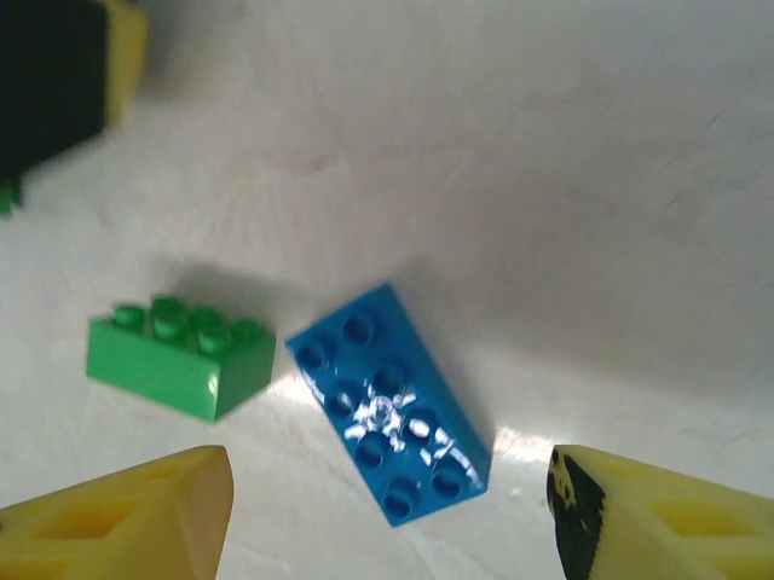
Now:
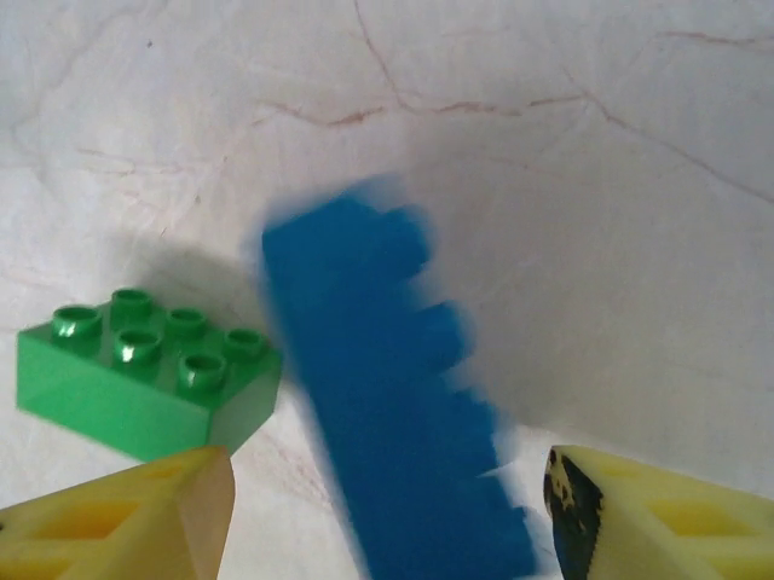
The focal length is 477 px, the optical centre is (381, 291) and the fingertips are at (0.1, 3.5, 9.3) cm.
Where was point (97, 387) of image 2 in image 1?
[142, 354]
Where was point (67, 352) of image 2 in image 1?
[122, 330]
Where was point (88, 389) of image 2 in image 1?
[136, 357]
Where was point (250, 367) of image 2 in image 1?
[251, 344]
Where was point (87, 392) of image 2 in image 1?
[135, 358]
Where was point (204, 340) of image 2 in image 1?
[218, 325]
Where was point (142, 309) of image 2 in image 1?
[173, 309]
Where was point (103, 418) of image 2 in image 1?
[145, 377]
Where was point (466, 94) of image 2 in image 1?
[391, 142]
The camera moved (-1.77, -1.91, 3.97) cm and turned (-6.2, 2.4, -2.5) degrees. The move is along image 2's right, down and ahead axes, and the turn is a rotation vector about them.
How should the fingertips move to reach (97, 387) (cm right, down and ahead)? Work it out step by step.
Match in image 1: (142, 354)
Lens distortion: small
Without the rotation = (142, 354) rotated by (6.2, -2.4, 2.5) degrees = (117, 292)
Shift in y = 292 - 387 = -95 px
Pixels from centre = 292 - 291 = 1 px
Depth = (focal length * move down - pixels from centre * move ahead) / shift = (477 * (-1.91) - 1 * 3.97) / (-95) = (-911.07 - 3.97) / (-95) = -915.04 / (-95) = 9.6 cm
Right of the camera = (x - centre x) * depth / focal length = (97 - 381) * 9.6 / 477 = -5.7 cm
Down from the camera = (y - centre y) * depth / focal length = (387 - 291) * 9.6 / 477 = 1.9 cm
Offset = (right, down, depth) - fingertips = (-5.7, 1.9, 9.6) - (0.1, 3.5, 9.3) = (-5.8, -1.6, 0.3) cm
If I closed now, would that point be between the fingertips? no
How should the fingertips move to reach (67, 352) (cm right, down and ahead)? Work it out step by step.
Match in image 1: (122, 330)
Lens distortion: small
Without the rotation = (122, 330) rotated by (6.2, -2.4, 2.5) degrees = (96, 267)
Shift in y = 267 - 352 = -85 px
Pixels from centre = 267 - 291 = -24 px
Depth = (focal length * move down - pixels from centre * move ahead) / shift = (477 * (-1.91) - (-24) * 3.97) / (-85) = (-911.07 - (-95.28)) / (-85) = -815.79 / (-85) = 9.6 cm
Right of the camera = (x - centre x) * depth / focal length = (67 - 381) * 9.6 / 477 = -6.3 cm
Down from the camera = (y - centre y) * depth / focal length = (352 - 291) * 9.6 / 477 = 1.2 cm
Offset = (right, down, depth) - fingertips = (-6.3, 1.2, 9.6) - (0.1, 3.5, 9.3) = (-6.4, -2.3, 0.3) cm
If I closed now, would that point be between the fingertips? no
